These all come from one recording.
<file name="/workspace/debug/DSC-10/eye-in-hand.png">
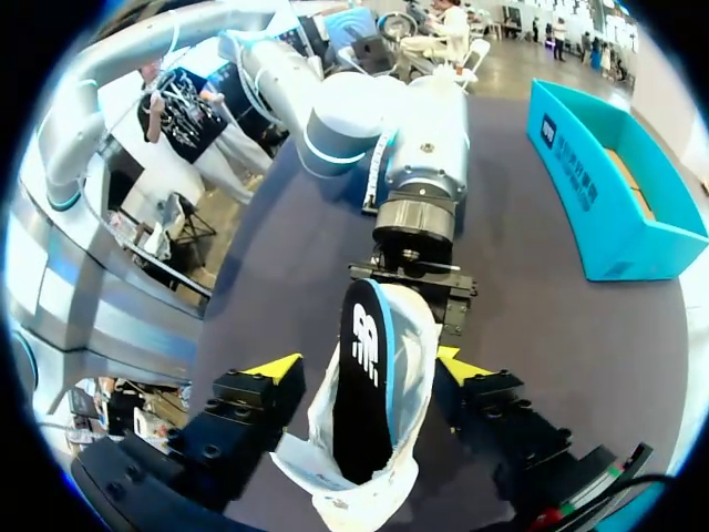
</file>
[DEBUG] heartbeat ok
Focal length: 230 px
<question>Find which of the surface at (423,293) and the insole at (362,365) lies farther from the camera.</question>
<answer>surface at (423,293)</answer>
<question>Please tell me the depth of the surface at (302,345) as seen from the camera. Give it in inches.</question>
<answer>11.6</answer>
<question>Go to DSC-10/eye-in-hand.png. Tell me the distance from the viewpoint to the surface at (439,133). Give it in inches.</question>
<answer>8.5</answer>
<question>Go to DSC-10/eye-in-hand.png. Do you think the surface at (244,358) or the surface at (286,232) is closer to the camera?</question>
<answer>surface at (244,358)</answer>
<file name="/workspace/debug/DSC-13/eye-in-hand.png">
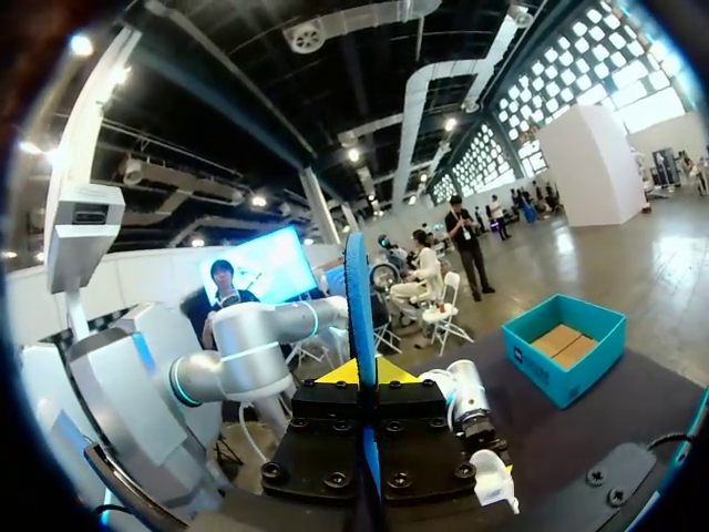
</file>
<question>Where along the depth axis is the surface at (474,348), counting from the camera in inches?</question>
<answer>35.9</answer>
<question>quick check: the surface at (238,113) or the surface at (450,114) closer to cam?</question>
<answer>surface at (238,113)</answer>
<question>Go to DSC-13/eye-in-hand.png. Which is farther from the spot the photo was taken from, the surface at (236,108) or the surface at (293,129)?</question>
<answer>surface at (293,129)</answer>
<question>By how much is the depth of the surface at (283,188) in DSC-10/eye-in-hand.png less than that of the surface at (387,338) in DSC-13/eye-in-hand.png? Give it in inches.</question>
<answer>108.1</answer>
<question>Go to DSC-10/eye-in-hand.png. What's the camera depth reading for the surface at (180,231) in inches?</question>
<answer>57.9</answer>
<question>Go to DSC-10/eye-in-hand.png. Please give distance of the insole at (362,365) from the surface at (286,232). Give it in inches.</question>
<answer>12.3</answer>
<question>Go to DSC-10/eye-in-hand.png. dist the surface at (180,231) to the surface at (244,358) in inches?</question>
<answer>74.5</answer>
